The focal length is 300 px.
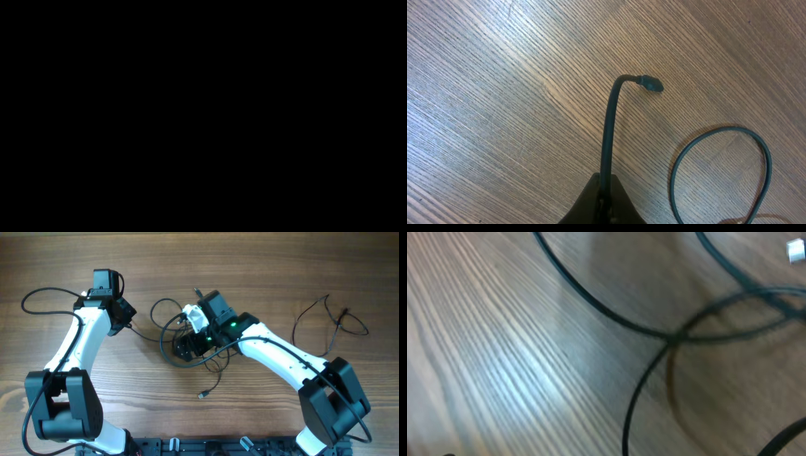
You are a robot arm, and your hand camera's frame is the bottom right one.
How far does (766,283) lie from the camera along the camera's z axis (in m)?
0.167

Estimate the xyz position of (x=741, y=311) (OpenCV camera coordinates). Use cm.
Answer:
(7.6, -1.8, 17.1)

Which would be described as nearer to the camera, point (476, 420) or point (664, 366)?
point (664, 366)

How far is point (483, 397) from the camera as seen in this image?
0.266 m

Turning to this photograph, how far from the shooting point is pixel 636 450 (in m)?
0.192

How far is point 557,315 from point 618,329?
5.5 cm

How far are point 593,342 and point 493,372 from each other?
10.4 cm

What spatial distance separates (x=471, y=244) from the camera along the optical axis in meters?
0.296

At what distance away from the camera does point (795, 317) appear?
6.22 inches

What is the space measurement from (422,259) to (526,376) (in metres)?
0.205

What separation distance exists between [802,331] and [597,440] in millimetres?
140

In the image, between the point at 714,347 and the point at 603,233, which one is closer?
the point at 714,347

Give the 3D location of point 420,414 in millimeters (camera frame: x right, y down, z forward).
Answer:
(-196, 75, 311)

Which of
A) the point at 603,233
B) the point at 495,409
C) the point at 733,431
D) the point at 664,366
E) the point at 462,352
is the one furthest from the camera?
the point at 462,352

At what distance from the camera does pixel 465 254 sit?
0.298 metres

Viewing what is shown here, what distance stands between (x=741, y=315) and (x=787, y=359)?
0.111ft

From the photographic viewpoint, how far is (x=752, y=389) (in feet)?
0.537

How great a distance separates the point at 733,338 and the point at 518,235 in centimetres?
19.6

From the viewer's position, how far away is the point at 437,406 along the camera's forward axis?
0.298 metres

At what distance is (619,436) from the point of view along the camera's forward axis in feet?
0.652

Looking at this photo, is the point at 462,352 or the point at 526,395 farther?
the point at 462,352

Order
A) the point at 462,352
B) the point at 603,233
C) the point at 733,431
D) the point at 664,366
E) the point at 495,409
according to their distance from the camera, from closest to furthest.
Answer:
the point at 733,431, the point at 664,366, the point at 603,233, the point at 495,409, the point at 462,352

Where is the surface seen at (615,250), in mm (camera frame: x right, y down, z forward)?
(7, -66, 215)
